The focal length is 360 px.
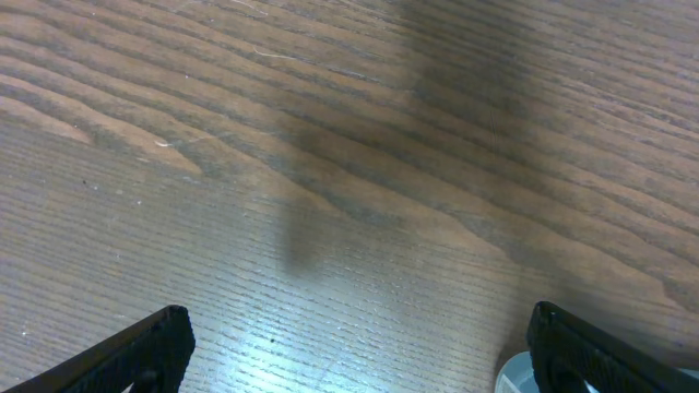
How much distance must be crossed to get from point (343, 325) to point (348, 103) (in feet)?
0.373

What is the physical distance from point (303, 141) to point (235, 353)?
4.43 inches

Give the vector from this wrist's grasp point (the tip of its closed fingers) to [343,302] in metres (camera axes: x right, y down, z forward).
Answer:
(-0.003, 0.020, 0.083)

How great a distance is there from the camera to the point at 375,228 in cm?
18.0

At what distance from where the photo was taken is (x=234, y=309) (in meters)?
0.179

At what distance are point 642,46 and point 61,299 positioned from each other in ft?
1.079

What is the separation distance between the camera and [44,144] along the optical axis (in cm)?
18.3

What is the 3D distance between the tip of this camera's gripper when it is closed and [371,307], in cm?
8.7

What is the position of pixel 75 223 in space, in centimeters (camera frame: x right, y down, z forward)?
(-14.2, 1.3, 18.1)

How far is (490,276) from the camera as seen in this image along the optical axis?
0.588 feet

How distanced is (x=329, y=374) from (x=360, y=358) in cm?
1.8

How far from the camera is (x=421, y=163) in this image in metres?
0.182

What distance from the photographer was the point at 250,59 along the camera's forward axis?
0.607 feet

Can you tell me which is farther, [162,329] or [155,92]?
[155,92]

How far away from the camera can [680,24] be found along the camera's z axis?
18.5 cm

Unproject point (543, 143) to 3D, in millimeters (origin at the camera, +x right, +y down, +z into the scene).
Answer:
(99, -28, 182)

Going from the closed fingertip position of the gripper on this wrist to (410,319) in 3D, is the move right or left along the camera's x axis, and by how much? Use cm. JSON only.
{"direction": "right", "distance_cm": 3.0}

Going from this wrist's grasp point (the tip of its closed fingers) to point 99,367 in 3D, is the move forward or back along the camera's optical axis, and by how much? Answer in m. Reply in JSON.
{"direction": "back", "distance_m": 0.032}

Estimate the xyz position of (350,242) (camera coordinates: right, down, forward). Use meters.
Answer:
(-0.001, 0.023, 0.180)

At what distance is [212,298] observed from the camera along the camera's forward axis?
7.05 inches

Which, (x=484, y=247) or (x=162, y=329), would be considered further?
(x=484, y=247)

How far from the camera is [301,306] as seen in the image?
17.9 cm

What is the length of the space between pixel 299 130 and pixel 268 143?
0.69 inches

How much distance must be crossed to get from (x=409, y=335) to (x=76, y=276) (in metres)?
0.172
